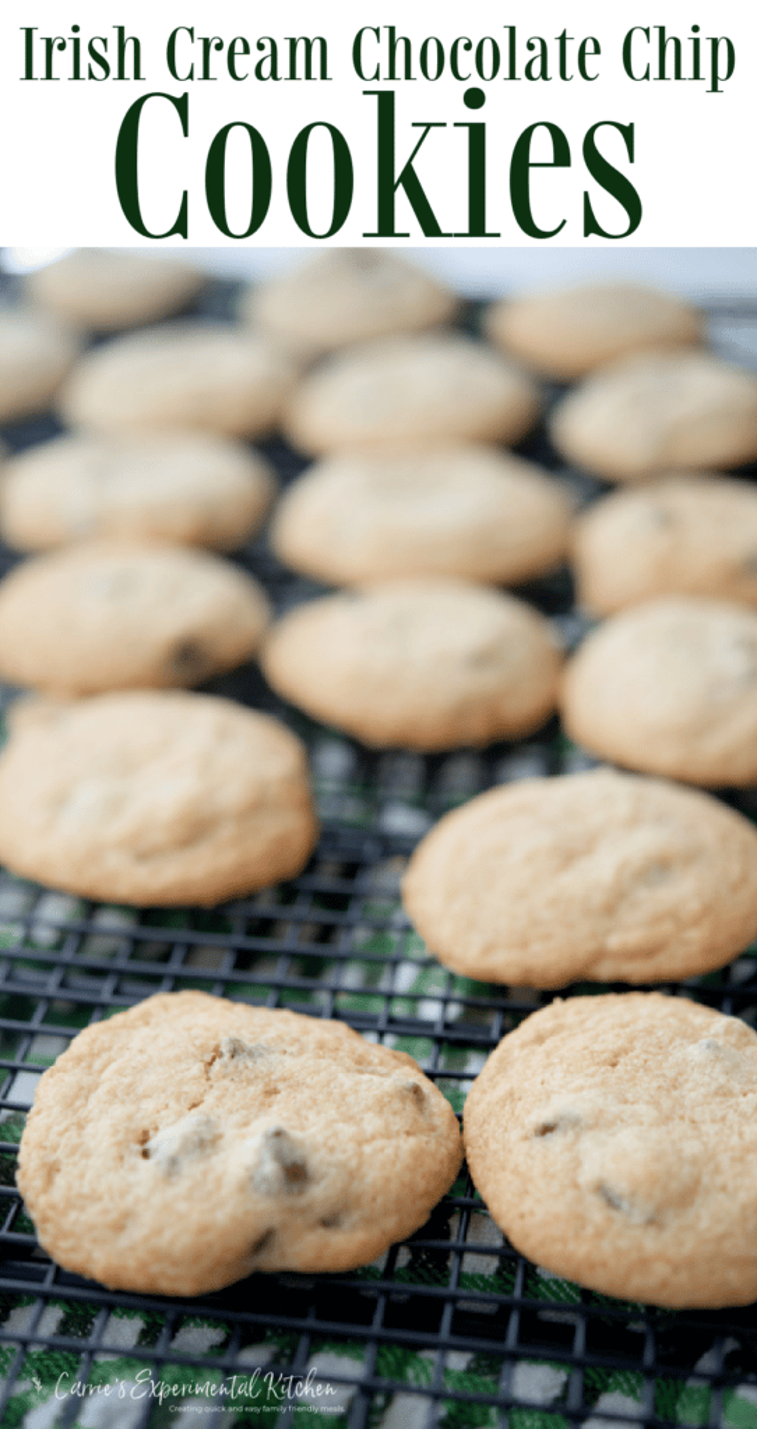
1. ok so the golden brown cookie at (229, 1146) and the blurred background cookie at (422, 517), which one is further away from the camera in this shot
The blurred background cookie.
2. Between the golden brown cookie at (229, 1146) and the blurred background cookie at (422, 517), what's the distance? Give it in centimeters.
19.5cm.
3. Actual length of the blurred background cookie at (422, 517), please. Give it in centimeters.
6.8cm.
4. Next: overall length of the golden brown cookie at (229, 1146). Give it in centimeters.
6.0cm.
